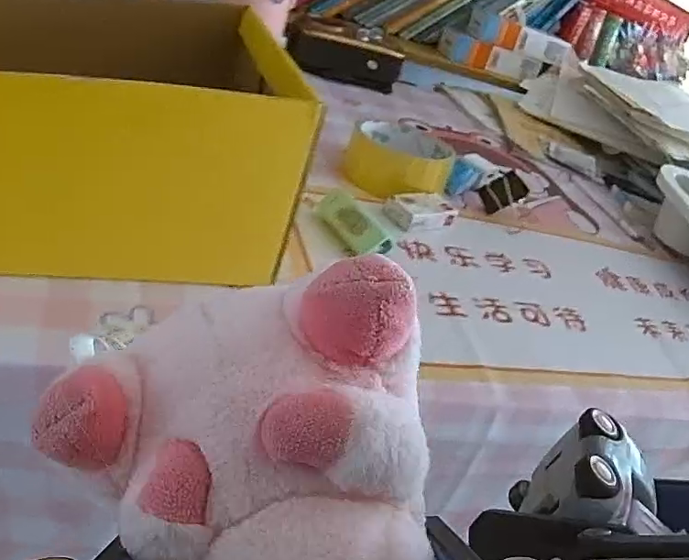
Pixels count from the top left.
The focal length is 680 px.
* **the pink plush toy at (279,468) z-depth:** 111 millimeters
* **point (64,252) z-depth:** 342 millimeters
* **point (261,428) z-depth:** 112 millimeters
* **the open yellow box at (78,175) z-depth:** 318 millimeters
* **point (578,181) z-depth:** 768 millimeters
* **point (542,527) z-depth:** 169 millimeters
